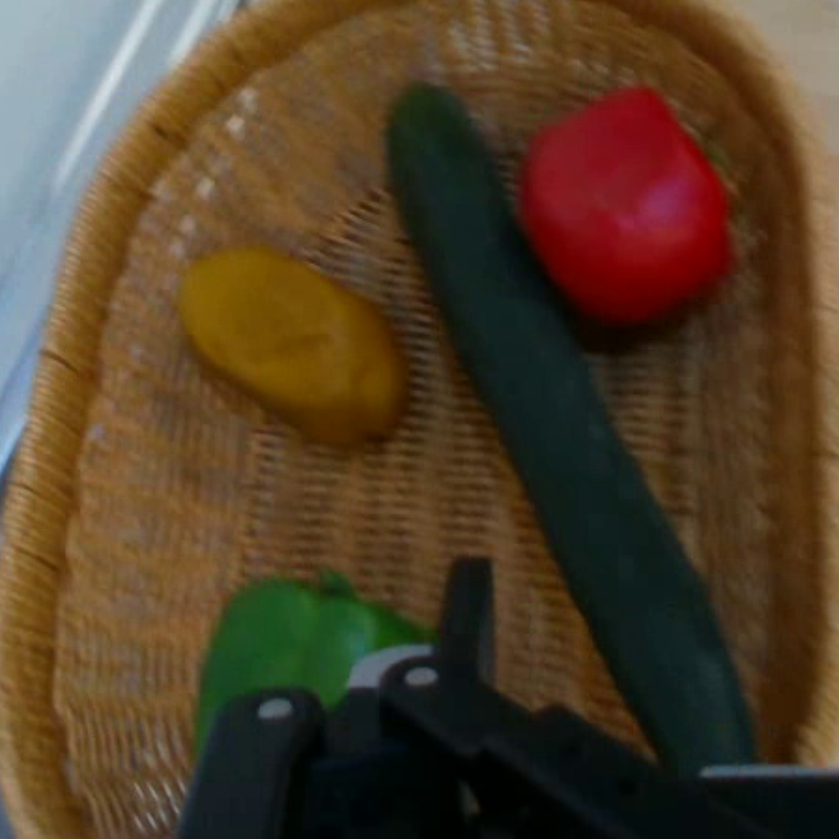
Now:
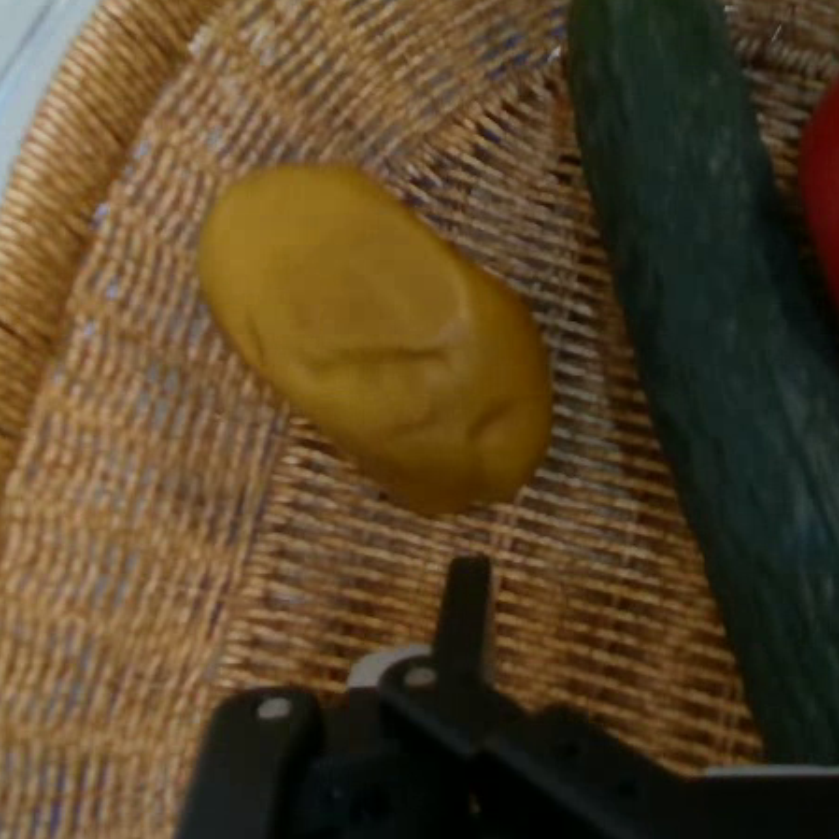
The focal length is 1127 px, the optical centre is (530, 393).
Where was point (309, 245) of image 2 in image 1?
[242, 291]
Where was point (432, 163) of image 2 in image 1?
[319, 247]
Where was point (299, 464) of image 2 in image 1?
[259, 444]
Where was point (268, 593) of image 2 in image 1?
[250, 527]
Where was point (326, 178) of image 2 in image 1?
[250, 255]
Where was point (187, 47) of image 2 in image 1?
[152, 191]
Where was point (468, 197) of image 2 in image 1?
[343, 263]
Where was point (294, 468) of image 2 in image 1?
[256, 447]
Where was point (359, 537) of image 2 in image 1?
[303, 481]
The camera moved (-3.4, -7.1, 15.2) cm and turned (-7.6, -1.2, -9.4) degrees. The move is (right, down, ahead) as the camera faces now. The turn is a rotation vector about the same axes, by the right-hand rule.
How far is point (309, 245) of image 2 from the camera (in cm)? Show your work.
Same point in image 1: (242, 291)
Lens distortion: small
With the camera's turn undone = (242, 291) rotated by (7.6, 1.2, 9.4) degrees = (294, 94)
Parallax in y = 94 - 245 = -151 px
Pixels from centre = 94 - 393 = -299 px
Depth = (focal length · move down - pixels from centre · move ahead) / parallax = (1127 · (-7.1) - (-299) · 15.2) / (-151) = (-8001.7 - (-4544.8)) / (-151) = -3456.9 / (-151) = 22.9 cm
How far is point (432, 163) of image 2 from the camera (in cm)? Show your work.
Same point in image 1: (319, 247)
Lens distortion: small
With the camera's turn undone = (319, 247) rotated by (7.6, 1.2, 9.4) degrees = (377, 61)
Parallax in y = 61 - 163 = -102 px
Pixels from centre = 61 - 393 = -332 px
Depth = (focal length · move down - pixels from centre · move ahead) / parallax = (1127 · (-7.1) - (-332) · 15.2) / (-102) = (-8001.7 - (-5046.4)) / (-102) = -2955.3 / (-102) = 29.0 cm
